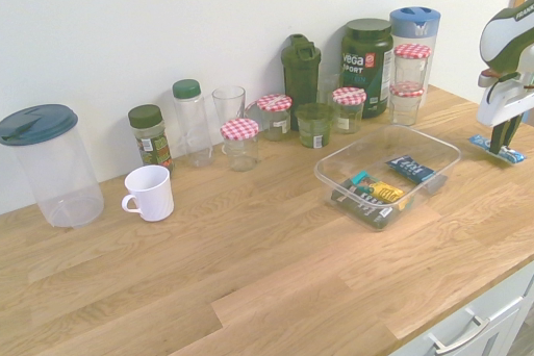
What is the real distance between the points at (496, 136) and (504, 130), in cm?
2.8
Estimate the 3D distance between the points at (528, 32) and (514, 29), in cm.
3.1
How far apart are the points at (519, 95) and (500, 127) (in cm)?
7.9
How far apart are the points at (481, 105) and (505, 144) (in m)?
0.16
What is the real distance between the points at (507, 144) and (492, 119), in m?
0.14
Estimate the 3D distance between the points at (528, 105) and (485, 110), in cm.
11.6
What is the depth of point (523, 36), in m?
0.58
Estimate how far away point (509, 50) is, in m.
0.61
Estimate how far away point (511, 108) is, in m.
0.78
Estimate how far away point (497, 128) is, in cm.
84.2
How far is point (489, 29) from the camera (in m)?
0.65
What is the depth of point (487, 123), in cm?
77.0
